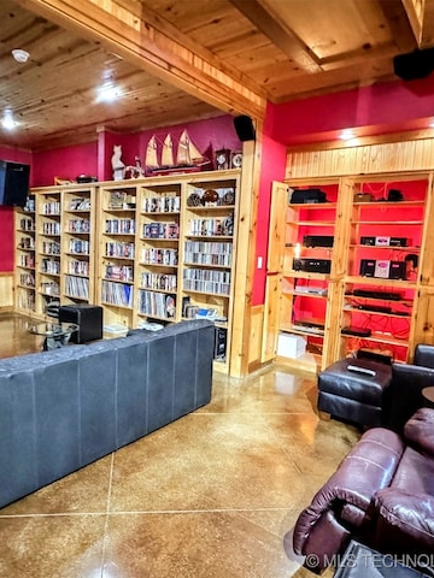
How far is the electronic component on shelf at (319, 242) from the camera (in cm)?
454.3
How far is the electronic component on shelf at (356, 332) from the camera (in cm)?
440.0
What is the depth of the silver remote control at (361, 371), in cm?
327.0
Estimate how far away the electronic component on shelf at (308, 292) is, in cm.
473.8
